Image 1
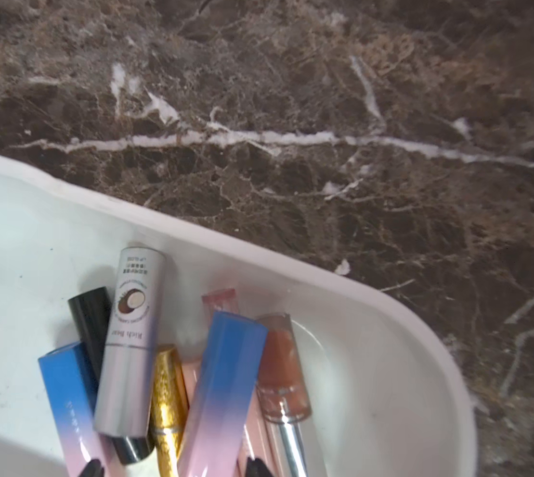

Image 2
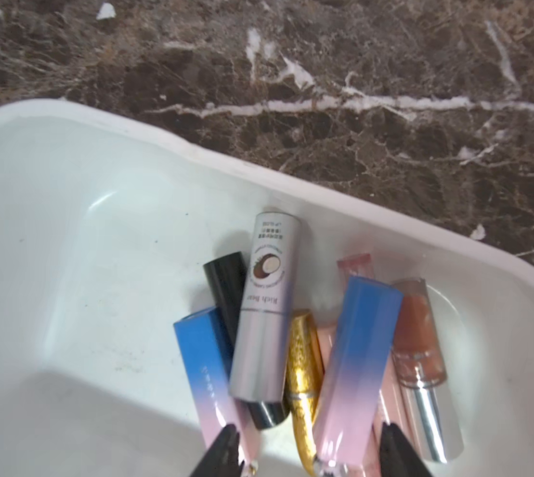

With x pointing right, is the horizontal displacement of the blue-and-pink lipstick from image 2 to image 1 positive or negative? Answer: Negative
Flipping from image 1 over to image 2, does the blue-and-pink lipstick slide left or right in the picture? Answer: Right
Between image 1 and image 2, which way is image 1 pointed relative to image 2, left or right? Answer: Right
